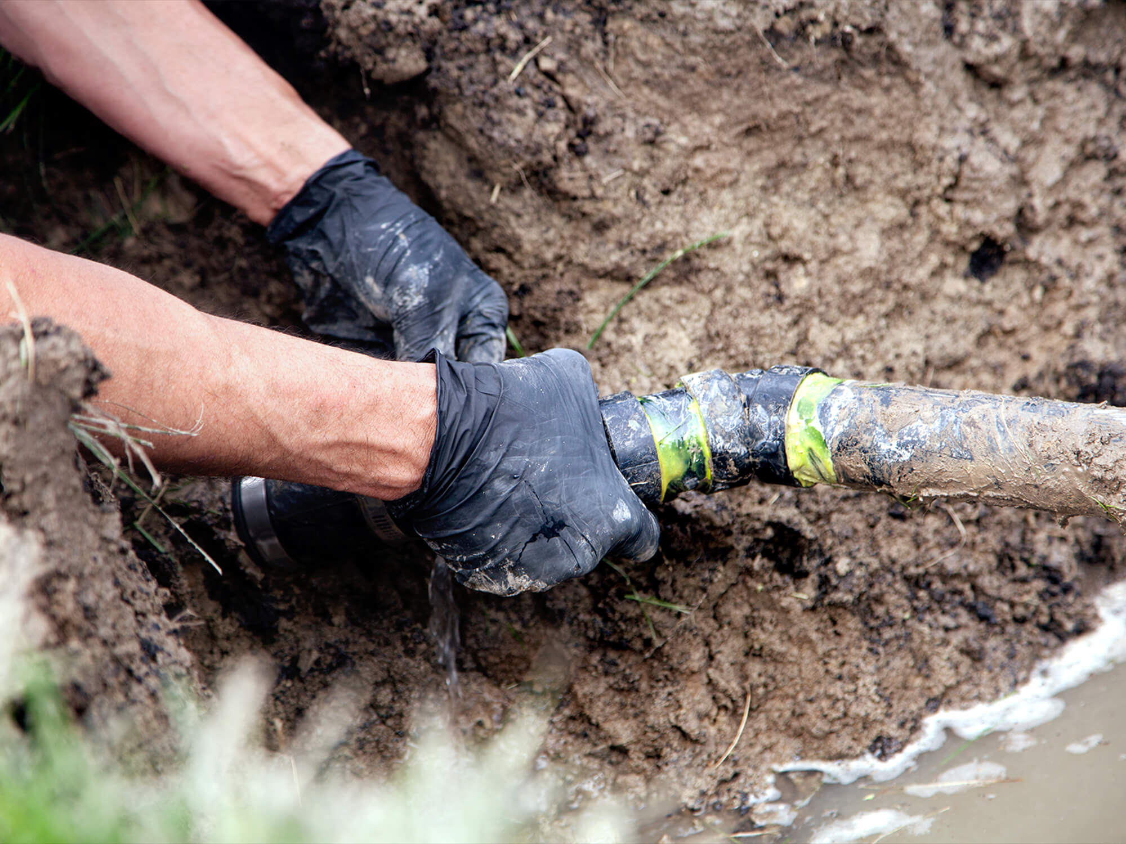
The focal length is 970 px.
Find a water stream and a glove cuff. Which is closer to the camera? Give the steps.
Water stream: pixel (445, 621), depth ≈ 62.5 cm
Glove cuff: pixel (451, 430), depth ≈ 48.6 cm
Comparison: 48.6 < 62.5
Answer: glove cuff
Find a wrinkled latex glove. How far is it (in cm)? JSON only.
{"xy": [522, 477], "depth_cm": 49.5}
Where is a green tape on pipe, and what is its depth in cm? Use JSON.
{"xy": [808, 432], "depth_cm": 51.4}
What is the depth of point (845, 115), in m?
0.633
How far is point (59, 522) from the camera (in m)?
0.371
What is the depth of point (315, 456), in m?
0.487
